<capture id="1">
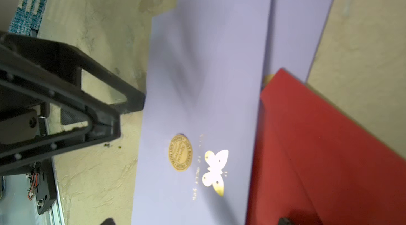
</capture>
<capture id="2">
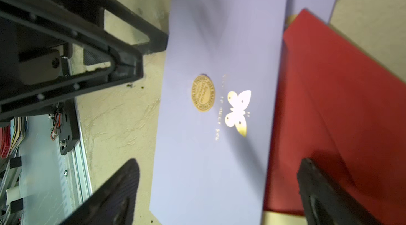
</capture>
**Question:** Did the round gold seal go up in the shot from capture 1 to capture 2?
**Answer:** yes

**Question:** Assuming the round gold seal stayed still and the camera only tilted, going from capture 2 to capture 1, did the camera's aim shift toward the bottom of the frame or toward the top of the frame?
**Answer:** toward the top of the frame

